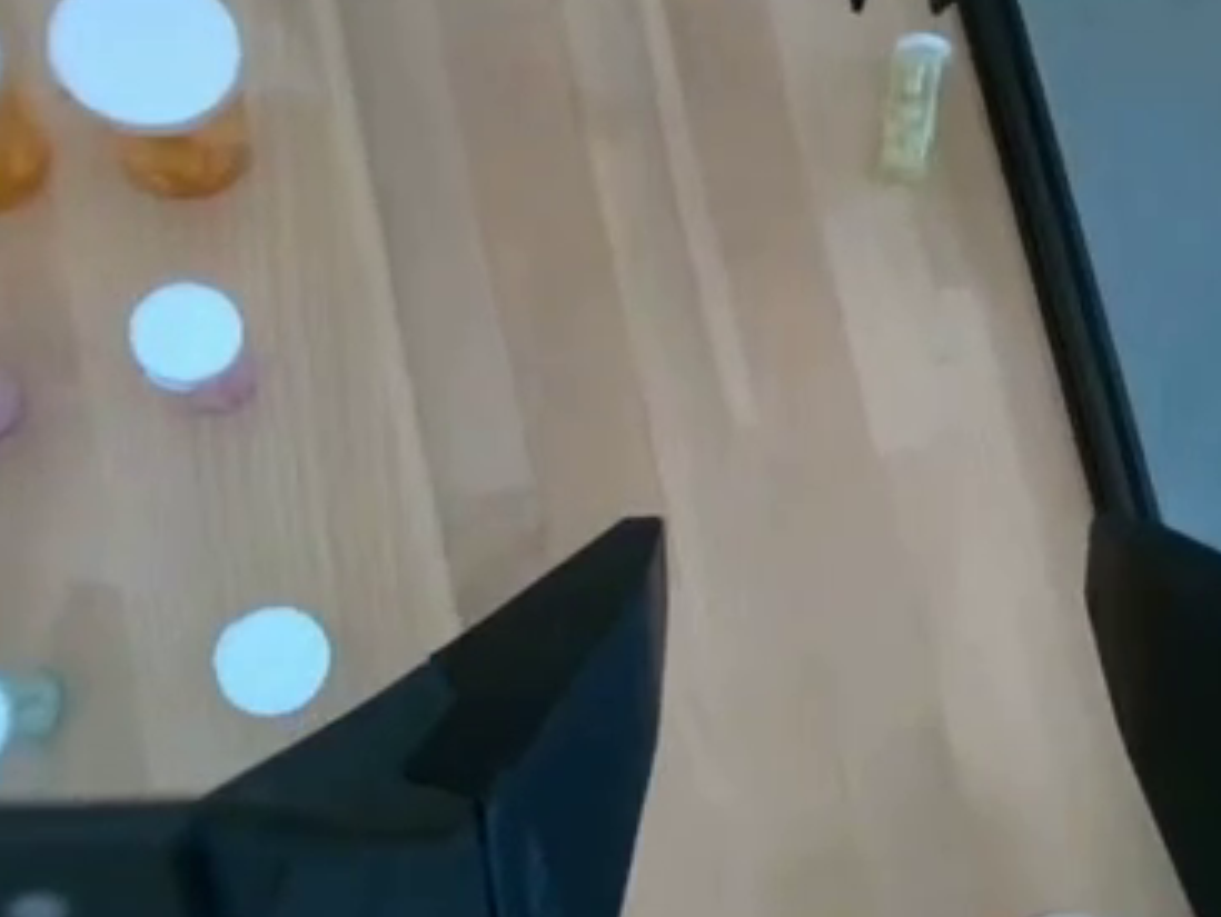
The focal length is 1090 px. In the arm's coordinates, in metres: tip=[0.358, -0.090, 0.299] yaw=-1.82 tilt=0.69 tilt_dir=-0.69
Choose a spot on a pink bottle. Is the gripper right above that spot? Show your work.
Pink bottle: at (195, 361)
Where the gripper would land: (519, 641)
Error right in the image ≈ -0.098 m
Error up in the image ≈ 0.066 m
Image right, in the arm's axes = (cos(yaw), sin(yaw)) = (cos(-1.82), sin(-1.82)) = (-0.247, -0.969)
Image up, in the arm's axes = (-sin(yaw), cos(yaw)) = (0.969, -0.247)
Move = error right * image right + error up * image up = -0.098 * (-0.247, -0.969) + 0.066 * (0.969, -0.247) = (0.088, 0.079) m
Goal = tip + move = (0.358, -0.090) + (0.088, 0.079) = (0.446, -0.011) m
Length of the move = sqrt(0.088^2 + 0.079^2) = 0.118 m
Lined up (within 0.02 m)? 0.118 >= 0.02, so no
